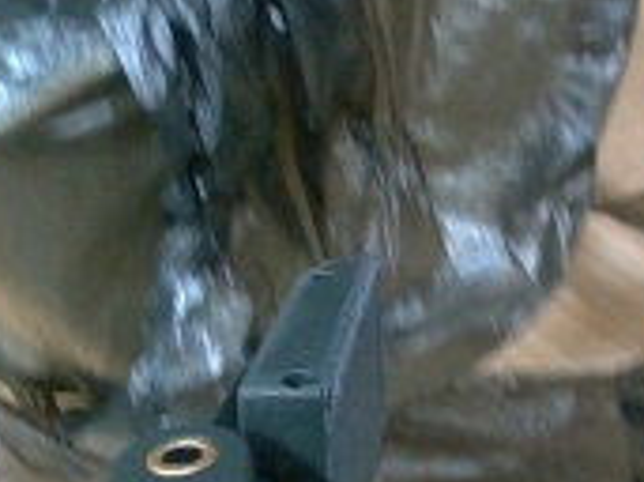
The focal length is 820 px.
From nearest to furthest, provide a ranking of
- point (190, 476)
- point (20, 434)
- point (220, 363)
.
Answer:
point (190, 476) < point (220, 363) < point (20, 434)

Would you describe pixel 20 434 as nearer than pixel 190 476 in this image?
No

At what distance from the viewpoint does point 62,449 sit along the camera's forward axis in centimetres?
13.6

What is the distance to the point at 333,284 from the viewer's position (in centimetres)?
9.2

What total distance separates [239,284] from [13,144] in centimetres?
3.5

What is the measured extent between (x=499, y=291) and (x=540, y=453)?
4.3cm

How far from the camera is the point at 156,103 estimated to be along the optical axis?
117 millimetres

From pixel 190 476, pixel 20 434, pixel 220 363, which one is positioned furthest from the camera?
pixel 20 434

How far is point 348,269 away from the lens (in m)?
0.096

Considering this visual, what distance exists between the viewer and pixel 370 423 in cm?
8.7

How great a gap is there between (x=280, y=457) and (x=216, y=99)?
2.46 inches

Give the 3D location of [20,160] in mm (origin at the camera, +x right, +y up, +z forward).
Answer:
(-40, 11, 118)

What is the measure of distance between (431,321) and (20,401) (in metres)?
0.069

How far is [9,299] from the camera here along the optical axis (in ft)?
0.412

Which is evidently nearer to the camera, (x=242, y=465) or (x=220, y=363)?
(x=242, y=465)

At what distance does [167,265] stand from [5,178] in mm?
25

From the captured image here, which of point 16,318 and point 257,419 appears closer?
point 257,419

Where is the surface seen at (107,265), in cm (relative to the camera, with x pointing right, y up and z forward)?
(-3.1, -0.4, 12.6)

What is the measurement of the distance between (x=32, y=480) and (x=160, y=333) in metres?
0.050

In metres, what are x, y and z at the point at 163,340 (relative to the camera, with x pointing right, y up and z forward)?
(-0.021, -0.013, 0.113)

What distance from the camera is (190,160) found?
0.399 feet

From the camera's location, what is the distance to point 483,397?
14.7 centimetres

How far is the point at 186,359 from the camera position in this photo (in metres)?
0.114
